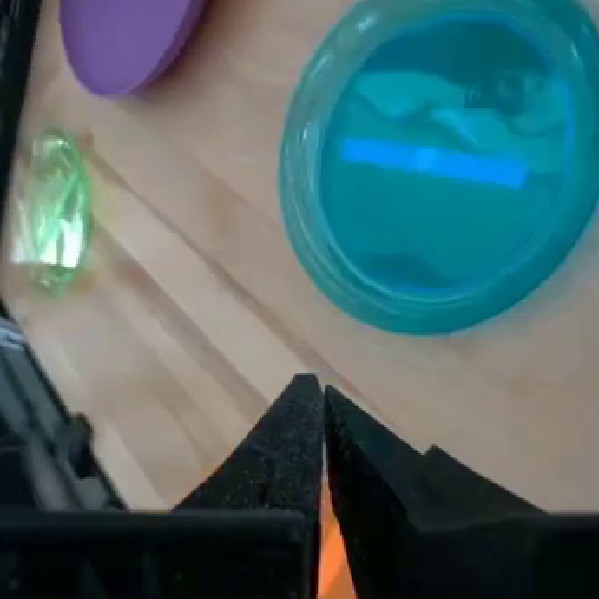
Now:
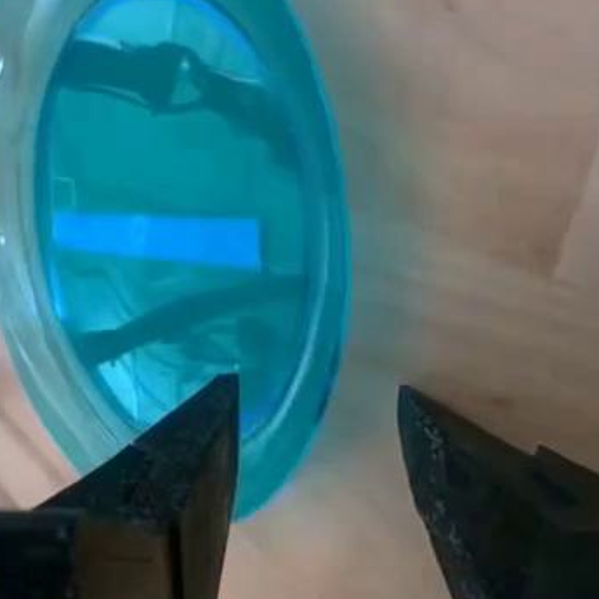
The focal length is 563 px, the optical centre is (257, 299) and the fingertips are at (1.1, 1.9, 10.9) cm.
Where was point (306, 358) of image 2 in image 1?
[538, 245]
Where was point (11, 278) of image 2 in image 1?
[302, 166]
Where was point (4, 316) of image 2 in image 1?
[289, 193]
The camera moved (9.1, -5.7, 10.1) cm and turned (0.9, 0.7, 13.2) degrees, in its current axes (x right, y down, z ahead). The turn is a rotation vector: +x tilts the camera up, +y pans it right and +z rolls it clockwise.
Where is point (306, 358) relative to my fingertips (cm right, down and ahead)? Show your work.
Same point in image 1: (538, 245)
Lens distortion: small
With the camera's turn undone = (538, 245) rotated by (-0.9, -0.7, -13.2) degrees = (510, 193)
Parallax in x = 510 - 306 = 204 px
Pixels from centre = 510 - 257 = 253 px
Depth = (focal length * move right - pixels from centre * move ahead) / parallax = (563 * 9.1 - 253 * 10.1) / 204 = (5123.3 - 2555.3) / 204 = 2568 / 204 = 12.6 cm
Right of the camera = (x - centre x) * depth / focal length = (306 - 257) * 12.6 / 563 = 1.1 cm
Down from the camera = (y - centre y) * depth / focal length = (358 - 299) * 12.6 / 563 = 1.3 cm
Offset = (right, down, depth) - fingertips = (1.1, 1.3, 12.6) - (1.1, 1.9, 10.9) = (0.0, -0.6, 1.7) cm
Would the fingertips close on that exact spot? no
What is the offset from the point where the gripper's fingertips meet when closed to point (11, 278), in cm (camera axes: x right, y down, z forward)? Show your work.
Same point in image 1: (302, 166)
Lens distortion: small
With the camera's turn undone = (302, 166) rotated by (-0.9, -0.7, -13.2) degrees = (265, 169)
Parallax in x = 265 - 11 = 254 px
Pixels from centre = 265 - 257 = 8 px
Depth = (focal length * move right - pixels from centre * move ahead) / parallax = (563 * 9.1 - 8 * 10.1) / 254 = (5123.3 - 80.8) / 254 = 5042.5 / 254 = 19.9 cm
Right of the camera = (x - centre x) * depth / focal length = (11 - 257) * 19.9 / 563 = -8.7 cm
Down from the camera = (y - centre y) * depth / focal length = (278 - 299) * 19.9 / 563 = -0.7 cm
Offset = (right, down, depth) - fingertips = (-8.7, -0.7, 19.9) - (1.1, 1.9, 10.9) = (-9.8, -2.6, 9.0) cm
Would the fingertips close on that exact spot? no
